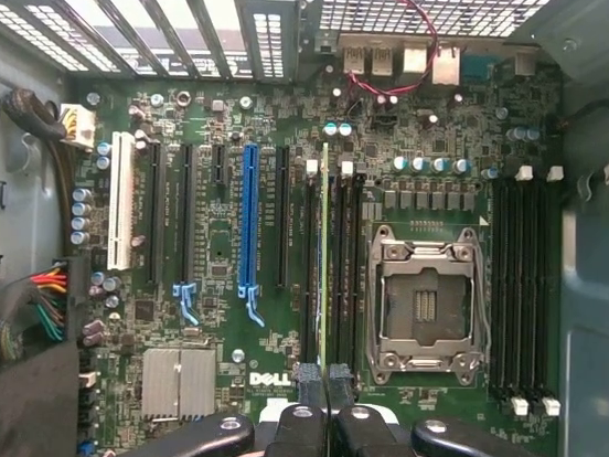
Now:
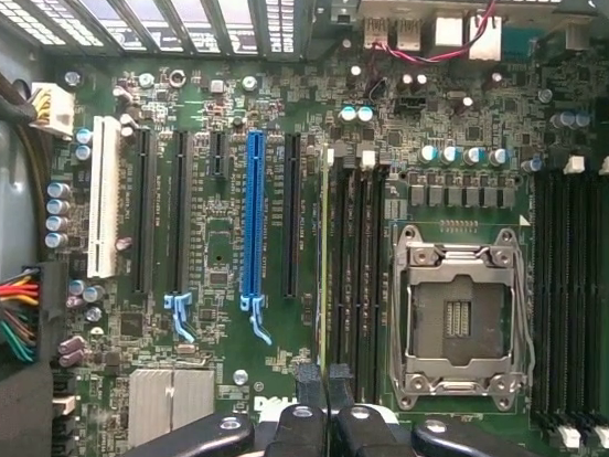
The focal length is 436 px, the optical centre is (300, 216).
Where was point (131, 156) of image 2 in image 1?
[144, 165]
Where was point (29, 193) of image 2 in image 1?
[56, 198]
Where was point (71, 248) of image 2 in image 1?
[92, 245]
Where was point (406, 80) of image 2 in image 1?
[380, 100]
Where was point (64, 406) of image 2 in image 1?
[87, 380]
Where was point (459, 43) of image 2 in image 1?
[423, 70]
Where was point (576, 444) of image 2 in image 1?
[524, 412]
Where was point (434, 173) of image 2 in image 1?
[405, 180]
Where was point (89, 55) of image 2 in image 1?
[108, 79]
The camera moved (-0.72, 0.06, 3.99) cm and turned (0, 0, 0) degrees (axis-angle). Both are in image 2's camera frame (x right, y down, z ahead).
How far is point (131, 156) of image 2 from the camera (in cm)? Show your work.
In image 1: (144, 165)
Lens distortion: small
With the camera's turn undone = (144, 165) rotated by (0, 0, 0) degrees = (144, 165)
Disparity in x = 144 - 131 = 13 px
Pixels from centre = 144 - 300 = -156 px
Depth = (focal length · move right - pixels from centre · move ahead) / disparity = (436 · (-0.72) - (-156) · 3.99) / 13 = (-313.92 - (-622.44)) / 13 = 308.52 / 13 = 23.7 cm
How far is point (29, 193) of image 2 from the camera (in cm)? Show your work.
In image 1: (56, 198)
Lens distortion: small
With the camera's turn undone = (56, 198) rotated by (0, 0, 0) degrees = (56, 198)
Disparity in x = 56 - 29 = 27 px
Pixels from centre = 56 - 300 = -244 px
Depth = (focal length · move right - pixels from centre · move ahead) / disparity = (436 · (-0.72) - (-244) · 3.99) / 27 = (-313.92 - (-973.56)) / 27 = 659.64 / 27 = 24.4 cm
